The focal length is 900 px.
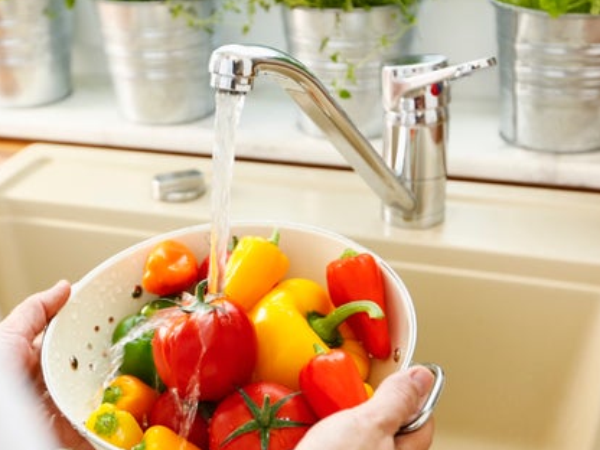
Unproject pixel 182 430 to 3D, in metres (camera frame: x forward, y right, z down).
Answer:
(0.69, -0.09, 0.16)

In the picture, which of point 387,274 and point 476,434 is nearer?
point 387,274

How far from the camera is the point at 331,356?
26.0 inches

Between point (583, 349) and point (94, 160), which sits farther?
point (94, 160)

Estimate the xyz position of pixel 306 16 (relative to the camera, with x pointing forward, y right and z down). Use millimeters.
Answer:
(969, 6, -220)

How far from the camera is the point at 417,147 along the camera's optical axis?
87 cm

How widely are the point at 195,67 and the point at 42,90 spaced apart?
24 cm

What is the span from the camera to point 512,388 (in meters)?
0.90

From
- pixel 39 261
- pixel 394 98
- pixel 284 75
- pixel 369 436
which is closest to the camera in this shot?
pixel 369 436

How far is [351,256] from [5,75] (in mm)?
621

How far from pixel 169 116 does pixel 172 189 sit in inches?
6.3

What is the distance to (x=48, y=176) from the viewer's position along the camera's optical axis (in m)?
1.05

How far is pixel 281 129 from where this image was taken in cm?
111

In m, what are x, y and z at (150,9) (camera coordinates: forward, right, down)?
(1.03, -0.17, -0.25)

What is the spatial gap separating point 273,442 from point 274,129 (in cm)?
54

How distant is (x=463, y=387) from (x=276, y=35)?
551 mm

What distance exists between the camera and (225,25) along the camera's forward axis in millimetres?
1218

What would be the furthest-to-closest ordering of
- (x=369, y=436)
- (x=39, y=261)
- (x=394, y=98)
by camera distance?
(x=39, y=261) > (x=394, y=98) > (x=369, y=436)

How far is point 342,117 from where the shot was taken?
777 millimetres

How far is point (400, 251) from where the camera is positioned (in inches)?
35.4

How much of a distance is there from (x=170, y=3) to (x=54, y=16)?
7.6 inches

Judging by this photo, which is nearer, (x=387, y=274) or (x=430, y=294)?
(x=387, y=274)

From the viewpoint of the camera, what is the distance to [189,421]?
692 mm
